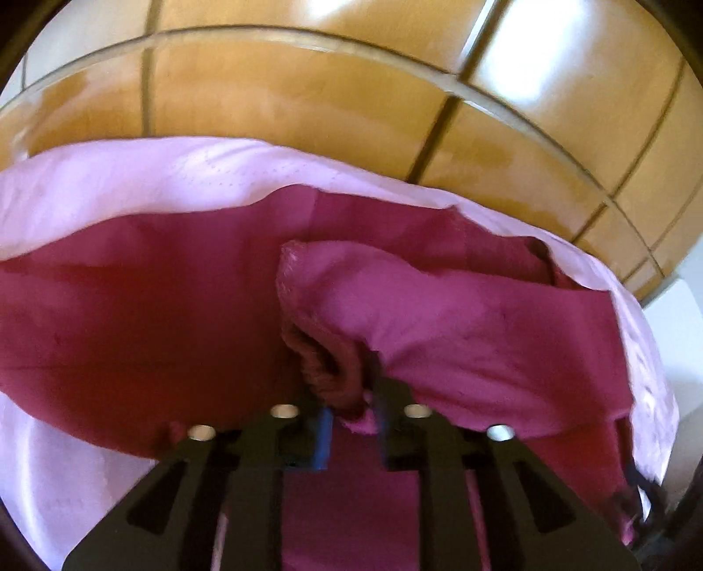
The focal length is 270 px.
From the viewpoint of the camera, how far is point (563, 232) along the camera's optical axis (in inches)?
16.74

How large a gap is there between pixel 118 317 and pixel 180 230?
69 mm

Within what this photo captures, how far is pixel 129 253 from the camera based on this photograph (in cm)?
12.5

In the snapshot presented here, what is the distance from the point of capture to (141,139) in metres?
0.21

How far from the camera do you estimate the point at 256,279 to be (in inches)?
5.70

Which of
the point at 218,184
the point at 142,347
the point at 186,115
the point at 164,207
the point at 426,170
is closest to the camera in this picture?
the point at 142,347

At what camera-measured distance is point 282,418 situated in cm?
7.5

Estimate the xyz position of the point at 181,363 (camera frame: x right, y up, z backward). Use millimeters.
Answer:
(-80, -34, -106)

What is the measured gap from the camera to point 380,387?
92mm

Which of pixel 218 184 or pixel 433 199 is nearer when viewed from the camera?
pixel 218 184

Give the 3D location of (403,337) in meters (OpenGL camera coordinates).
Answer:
(0.026, -0.022, -0.134)

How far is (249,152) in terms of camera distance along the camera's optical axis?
23.0 centimetres

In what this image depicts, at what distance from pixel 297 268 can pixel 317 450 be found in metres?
0.09

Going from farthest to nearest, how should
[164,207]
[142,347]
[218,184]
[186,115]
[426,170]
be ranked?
[426,170]
[186,115]
[218,184]
[164,207]
[142,347]

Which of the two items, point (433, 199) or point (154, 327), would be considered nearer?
point (154, 327)

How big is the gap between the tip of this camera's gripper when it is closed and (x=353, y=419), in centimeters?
3.2

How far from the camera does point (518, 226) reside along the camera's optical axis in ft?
1.09

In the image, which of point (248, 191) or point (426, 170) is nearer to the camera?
point (248, 191)

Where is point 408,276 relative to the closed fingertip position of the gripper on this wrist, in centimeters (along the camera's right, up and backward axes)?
(2.9, 4.3, -0.7)

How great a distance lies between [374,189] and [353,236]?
3.48 inches

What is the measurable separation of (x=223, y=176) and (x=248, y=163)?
0.03 m

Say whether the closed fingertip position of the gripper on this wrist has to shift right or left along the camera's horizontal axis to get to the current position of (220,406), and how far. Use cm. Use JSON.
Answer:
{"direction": "left", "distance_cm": 5.8}

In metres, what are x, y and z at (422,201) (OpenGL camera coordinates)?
(0.073, 0.094, -0.264)

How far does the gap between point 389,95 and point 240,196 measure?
0.22m

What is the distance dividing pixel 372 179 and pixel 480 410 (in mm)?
226

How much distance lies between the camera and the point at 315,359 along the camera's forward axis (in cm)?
11.4

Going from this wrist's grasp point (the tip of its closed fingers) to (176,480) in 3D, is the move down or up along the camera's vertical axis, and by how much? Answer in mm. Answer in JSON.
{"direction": "down", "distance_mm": 18}
